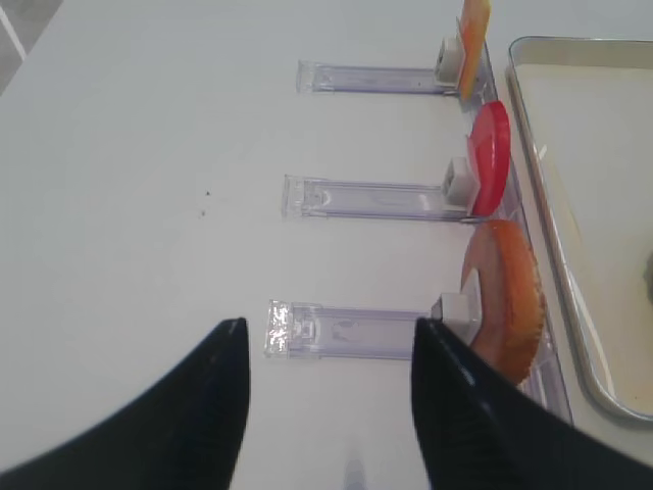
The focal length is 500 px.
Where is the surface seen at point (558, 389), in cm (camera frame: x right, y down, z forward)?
(14.6, 10.5, 31.8)

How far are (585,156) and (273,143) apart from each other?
0.884ft

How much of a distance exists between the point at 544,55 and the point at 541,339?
1.001 feet

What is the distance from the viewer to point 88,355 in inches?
12.86

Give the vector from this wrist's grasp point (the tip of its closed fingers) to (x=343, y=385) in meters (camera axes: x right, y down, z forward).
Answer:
(0.009, 0.075, 0.197)

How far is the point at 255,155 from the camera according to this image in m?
0.43

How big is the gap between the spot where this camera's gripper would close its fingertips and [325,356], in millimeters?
216

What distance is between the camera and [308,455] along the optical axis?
0.964 feet

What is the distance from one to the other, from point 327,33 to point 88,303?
359mm

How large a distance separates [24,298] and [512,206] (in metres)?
0.37

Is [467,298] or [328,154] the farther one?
[328,154]

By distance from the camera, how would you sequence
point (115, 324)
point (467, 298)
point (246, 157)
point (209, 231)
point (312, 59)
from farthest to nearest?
1. point (312, 59)
2. point (246, 157)
3. point (209, 231)
4. point (115, 324)
5. point (467, 298)

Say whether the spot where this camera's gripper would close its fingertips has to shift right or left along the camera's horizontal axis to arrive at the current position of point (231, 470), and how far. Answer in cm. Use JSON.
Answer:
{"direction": "left", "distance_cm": 2.1}

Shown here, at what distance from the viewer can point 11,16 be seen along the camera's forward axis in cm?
55.3

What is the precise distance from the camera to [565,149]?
43.9cm

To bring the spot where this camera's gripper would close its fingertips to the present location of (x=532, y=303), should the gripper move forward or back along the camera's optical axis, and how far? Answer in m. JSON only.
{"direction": "forward", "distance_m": 0.124}

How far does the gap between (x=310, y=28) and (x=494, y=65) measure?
0.20m

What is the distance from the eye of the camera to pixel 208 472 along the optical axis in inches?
3.36

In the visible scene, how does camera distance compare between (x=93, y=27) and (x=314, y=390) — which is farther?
(x=93, y=27)

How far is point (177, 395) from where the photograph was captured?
0.08 meters

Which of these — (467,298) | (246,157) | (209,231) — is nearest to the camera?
(467,298)

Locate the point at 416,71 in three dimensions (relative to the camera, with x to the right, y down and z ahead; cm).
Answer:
(8.9, -15.0, 49.9)

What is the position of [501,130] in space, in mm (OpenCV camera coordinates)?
(114, -61, 330)

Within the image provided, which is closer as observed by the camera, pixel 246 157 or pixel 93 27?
pixel 246 157

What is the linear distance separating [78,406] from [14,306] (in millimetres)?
89

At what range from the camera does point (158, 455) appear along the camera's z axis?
65mm

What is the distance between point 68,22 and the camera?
0.54m
